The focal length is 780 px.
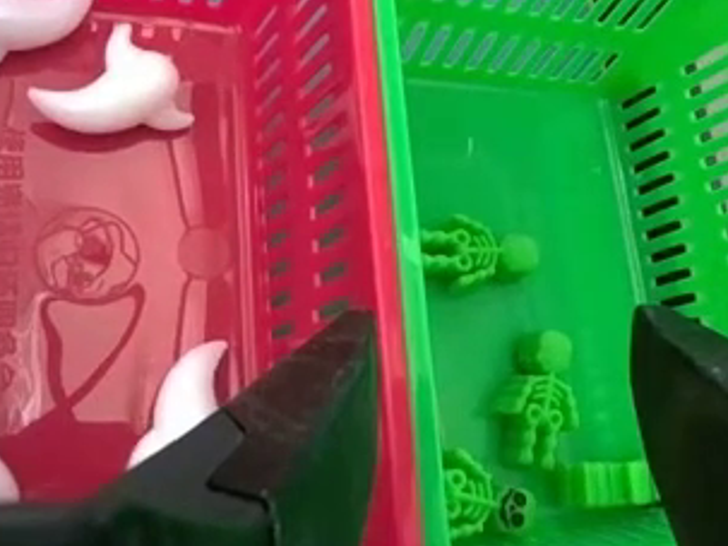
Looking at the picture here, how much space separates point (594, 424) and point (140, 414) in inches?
4.43

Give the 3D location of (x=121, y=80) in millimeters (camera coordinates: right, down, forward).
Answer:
(-54, -43, 176)

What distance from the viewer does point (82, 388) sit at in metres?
0.17

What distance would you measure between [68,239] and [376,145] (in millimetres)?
75

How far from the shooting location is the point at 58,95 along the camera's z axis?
0.570 ft

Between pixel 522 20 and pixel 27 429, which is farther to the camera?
pixel 522 20

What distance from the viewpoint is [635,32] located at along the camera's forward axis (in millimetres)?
207

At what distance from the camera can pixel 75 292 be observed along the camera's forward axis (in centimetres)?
17.2

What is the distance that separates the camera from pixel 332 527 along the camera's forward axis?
3.25 inches

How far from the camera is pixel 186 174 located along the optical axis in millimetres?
186

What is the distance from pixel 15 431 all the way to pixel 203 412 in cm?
3.6

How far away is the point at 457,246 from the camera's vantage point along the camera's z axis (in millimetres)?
193

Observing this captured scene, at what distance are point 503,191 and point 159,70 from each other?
9.4cm

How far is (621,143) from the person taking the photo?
8.98 inches

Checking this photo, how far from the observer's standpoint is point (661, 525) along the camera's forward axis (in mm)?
187

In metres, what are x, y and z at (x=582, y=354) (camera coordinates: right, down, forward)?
(0.059, 0.022, 0.207)

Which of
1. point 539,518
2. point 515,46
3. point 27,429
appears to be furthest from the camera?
point 515,46

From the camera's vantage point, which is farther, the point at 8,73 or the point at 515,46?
the point at 515,46

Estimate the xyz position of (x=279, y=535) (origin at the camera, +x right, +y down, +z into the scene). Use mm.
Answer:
(-7, 21, 65)

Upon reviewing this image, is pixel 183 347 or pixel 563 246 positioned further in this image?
pixel 563 246

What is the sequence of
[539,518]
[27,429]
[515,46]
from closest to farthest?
[27,429], [539,518], [515,46]

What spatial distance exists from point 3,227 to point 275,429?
122 mm

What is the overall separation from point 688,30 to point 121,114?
149mm
